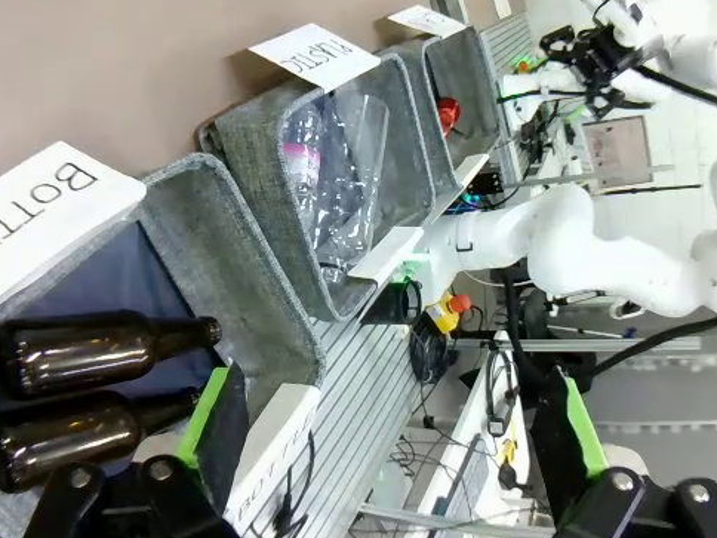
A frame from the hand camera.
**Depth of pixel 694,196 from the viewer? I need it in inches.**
113.3 inches or so.

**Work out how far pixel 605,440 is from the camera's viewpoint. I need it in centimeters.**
Looks like 263.8 centimeters.

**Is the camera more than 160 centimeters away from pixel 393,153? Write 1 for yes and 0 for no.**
0

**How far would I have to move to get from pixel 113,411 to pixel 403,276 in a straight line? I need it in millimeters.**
That's roughly 744 millimeters.

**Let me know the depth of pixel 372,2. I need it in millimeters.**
Estimated at 782 millimeters.

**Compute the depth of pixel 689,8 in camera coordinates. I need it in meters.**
The depth is 0.675 meters.

